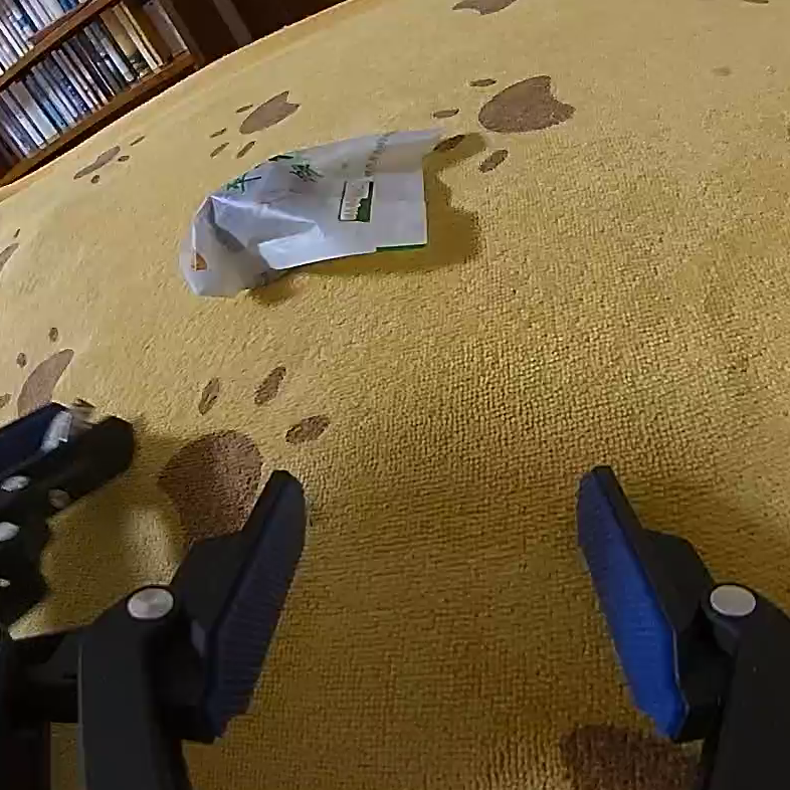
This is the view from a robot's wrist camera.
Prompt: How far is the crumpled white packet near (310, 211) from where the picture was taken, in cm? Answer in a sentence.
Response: From where the picture was taken, the crumpled white packet near (310, 211) is about 19.7cm away.

